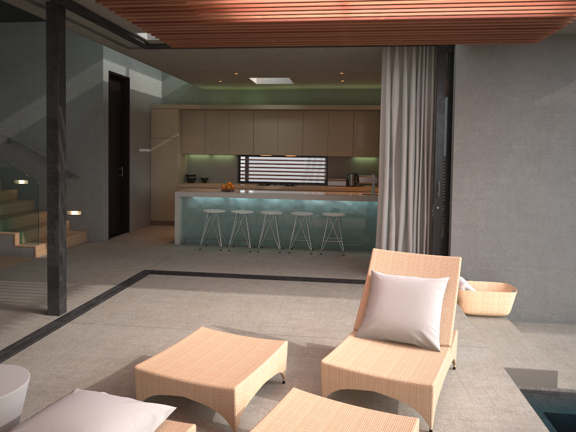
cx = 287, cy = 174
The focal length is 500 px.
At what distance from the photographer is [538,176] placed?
5639 millimetres

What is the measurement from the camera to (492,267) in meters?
5.74

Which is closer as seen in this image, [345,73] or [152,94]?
[345,73]

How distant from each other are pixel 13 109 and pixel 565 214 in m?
8.68

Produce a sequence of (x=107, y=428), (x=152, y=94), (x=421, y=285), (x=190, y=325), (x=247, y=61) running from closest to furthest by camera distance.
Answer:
(x=107, y=428) → (x=421, y=285) → (x=190, y=325) → (x=247, y=61) → (x=152, y=94)

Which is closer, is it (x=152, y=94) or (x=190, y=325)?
(x=190, y=325)

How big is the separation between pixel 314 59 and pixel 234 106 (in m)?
3.40

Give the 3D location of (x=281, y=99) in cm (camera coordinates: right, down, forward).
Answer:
(-14, -162, 1081)

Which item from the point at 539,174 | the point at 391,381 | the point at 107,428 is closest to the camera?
the point at 107,428

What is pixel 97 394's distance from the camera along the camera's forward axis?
2.35 m

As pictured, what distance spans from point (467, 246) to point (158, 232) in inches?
240

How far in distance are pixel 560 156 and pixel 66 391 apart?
5.35m

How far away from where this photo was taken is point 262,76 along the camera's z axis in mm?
8959

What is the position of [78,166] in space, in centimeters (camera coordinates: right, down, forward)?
(-363, -14, 862)

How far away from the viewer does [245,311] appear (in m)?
4.99

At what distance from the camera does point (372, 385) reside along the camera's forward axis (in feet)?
9.81

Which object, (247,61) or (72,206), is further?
(72,206)

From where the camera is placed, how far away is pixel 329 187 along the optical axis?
1021 cm

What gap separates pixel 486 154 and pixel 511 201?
1.97ft

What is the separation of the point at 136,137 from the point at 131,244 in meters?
2.47

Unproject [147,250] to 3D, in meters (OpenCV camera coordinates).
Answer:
(-2.25, 1.21, 7.95)

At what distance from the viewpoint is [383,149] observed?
6.30 m

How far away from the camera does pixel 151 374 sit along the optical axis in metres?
2.96
